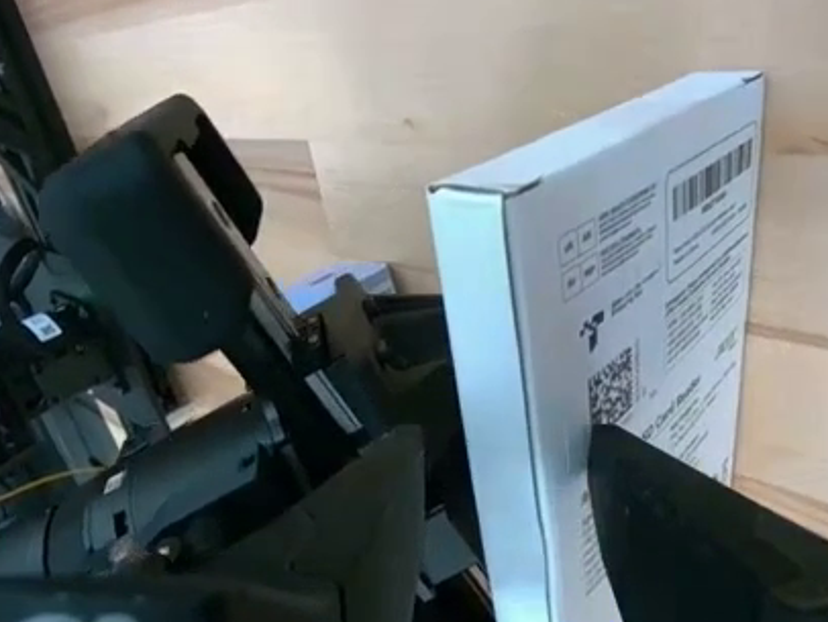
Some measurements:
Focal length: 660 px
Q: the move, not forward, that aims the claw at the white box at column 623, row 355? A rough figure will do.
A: right 2 cm and up 2 cm
